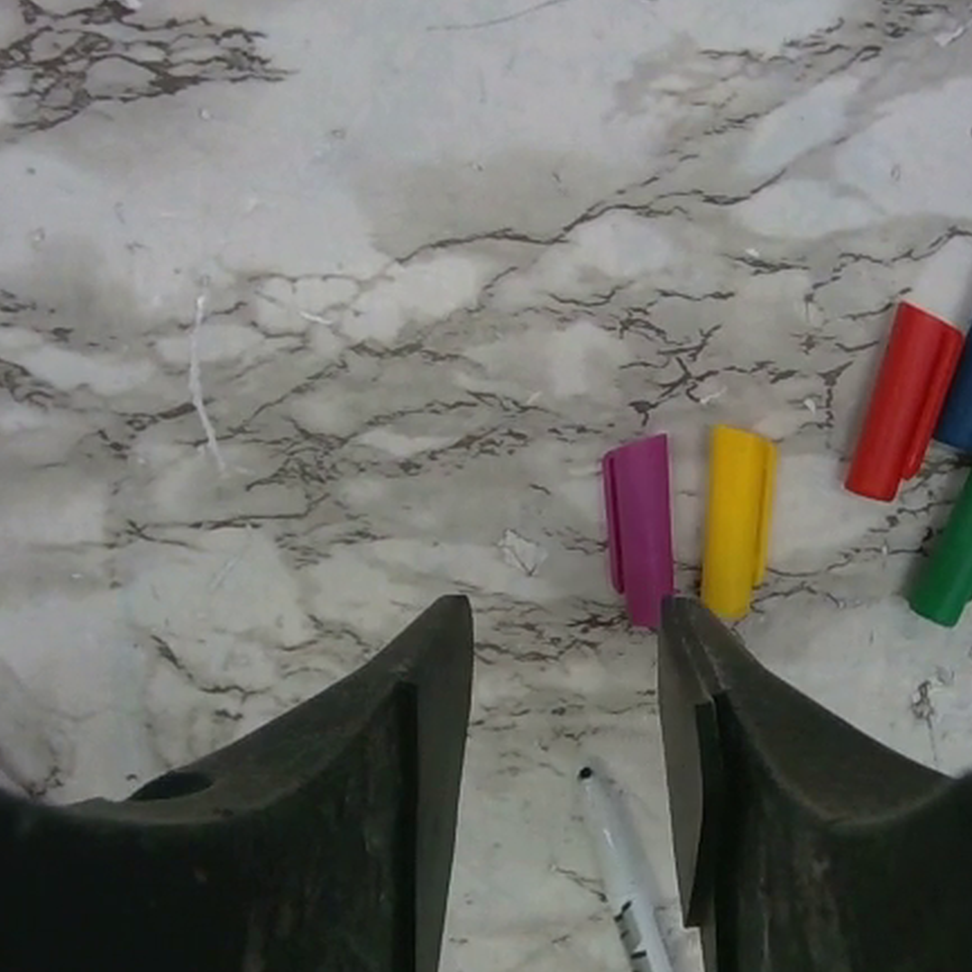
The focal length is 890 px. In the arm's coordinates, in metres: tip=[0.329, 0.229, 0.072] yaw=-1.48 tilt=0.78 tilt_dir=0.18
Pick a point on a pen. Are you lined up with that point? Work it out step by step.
Pen: at (636, 905)
Where the gripper would land if it went straight down: (592, 559)
Gap right in the picture: about 0.009 m
Gap up in the picture: about -0.085 m
Picture right, in the arm's axes = (cos(yaw), sin(yaw)) = (cos(-1.48), sin(-1.48)) = (0.091, -0.996)
Picture up, in the arm's axes = (-sin(yaw), cos(yaw)) = (0.996, 0.091)
Move = gap right * picture right + gap up * picture up = 0.009 * (0.091, -0.996) + (-0.085) * (0.996, 0.091) = (-0.084, -0.017) m
New position = tip + move = (0.329, 0.229) + (-0.084, -0.017) = (0.245, 0.212) m
Distance to move = sqrt((-0.084)^2 + (-0.017)^2) = 0.086 m
Lined up (within 0.02 m)? 0.086 >= 0.02, so no
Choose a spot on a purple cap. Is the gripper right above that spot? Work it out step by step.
Purple cap: at (638, 524)
Where the gripper would land if it went straight down: (592, 559)
Gap right in the picture: about 0.010 m
Gap up in the picture: about 0.010 m
Picture right, in the arm's axes = (cos(yaw), sin(yaw)) = (cos(-1.48), sin(-1.48)) = (0.091, -0.996)
Picture up, in the arm's axes = (-sin(yaw), cos(yaw)) = (0.996, 0.091)
Move = gap right * picture right + gap up * picture up = 0.010 * (0.091, -0.996) + 0.010 * (0.996, 0.091) = (0.011, -0.009) m
New position = tip + move = (0.329, 0.229) + (0.011, -0.009) = (0.340, 0.220) m
Distance to move = sqrt(0.011^2 + (-0.009)^2) = 0.014 m
Lined up (within 0.02 m)? 0.014 < 0.02, so yes
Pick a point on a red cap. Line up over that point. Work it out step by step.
Red cap: at (905, 400)
Where the gripper would land if it went straight down: (592, 559)
Gap right in the picture: about 0.066 m
Gap up in the picture: about 0.036 m
Picture right, in the arm's axes = (cos(yaw), sin(yaw)) = (cos(-1.48), sin(-1.48)) = (0.091, -0.996)
Picture up, in the arm's axes = (-sin(yaw), cos(yaw)) = (0.996, 0.091)
Move = gap right * picture right + gap up * picture up = 0.066 * (0.091, -0.996) + 0.036 * (0.996, 0.091) = (0.042, -0.062) m
New position = tip + move = (0.329, 0.229) + (0.042, -0.062) = (0.371, 0.167) m
Distance to move = sqrt(0.042^2 + (-0.062)^2) = 0.075 m
Lined up before moving (within 0.02 m)? 0.075 >= 0.02, so no
